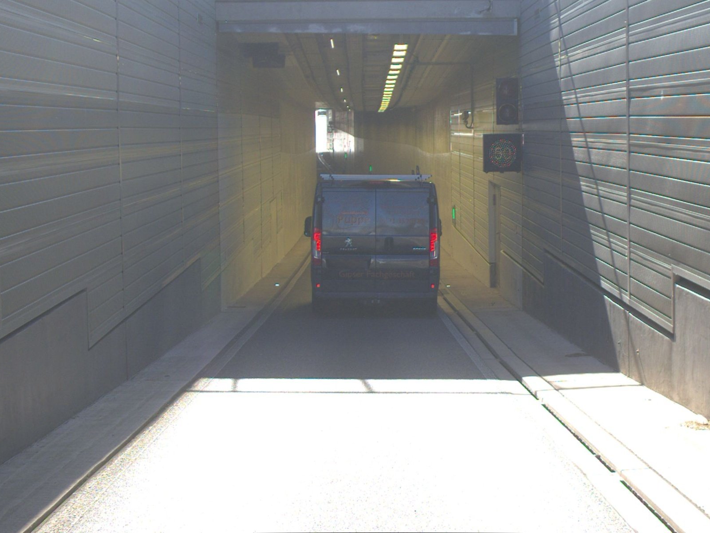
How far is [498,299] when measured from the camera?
27.0 m

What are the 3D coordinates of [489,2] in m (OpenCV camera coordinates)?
(2.14, -4.17, 24.16)

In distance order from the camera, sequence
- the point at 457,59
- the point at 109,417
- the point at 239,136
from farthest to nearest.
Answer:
the point at 457,59 → the point at 239,136 → the point at 109,417

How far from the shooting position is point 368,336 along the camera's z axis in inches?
796

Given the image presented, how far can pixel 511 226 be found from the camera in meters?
30.8

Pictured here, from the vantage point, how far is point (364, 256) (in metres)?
23.1

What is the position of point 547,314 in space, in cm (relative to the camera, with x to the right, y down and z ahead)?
(292, 72, 2301)

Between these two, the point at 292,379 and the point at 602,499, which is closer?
the point at 602,499

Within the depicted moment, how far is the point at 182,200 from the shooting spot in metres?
18.2

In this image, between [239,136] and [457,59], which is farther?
[457,59]

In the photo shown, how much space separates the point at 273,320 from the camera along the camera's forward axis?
22688 millimetres

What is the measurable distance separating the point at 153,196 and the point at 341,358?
2904 millimetres

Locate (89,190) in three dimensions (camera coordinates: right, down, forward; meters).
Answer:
(-2.14, -0.61, 12.31)

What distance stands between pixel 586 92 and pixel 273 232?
16.0 metres

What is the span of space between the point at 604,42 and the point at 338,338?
5378mm

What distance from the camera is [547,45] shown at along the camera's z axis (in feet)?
73.0

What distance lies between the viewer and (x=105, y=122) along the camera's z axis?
1311 cm

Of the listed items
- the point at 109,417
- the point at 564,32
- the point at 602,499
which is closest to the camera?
the point at 602,499

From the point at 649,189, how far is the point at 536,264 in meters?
10.6

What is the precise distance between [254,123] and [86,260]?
17464mm

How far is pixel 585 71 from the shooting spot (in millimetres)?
18251

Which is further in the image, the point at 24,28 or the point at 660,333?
the point at 660,333

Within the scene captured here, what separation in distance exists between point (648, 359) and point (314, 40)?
1690 cm
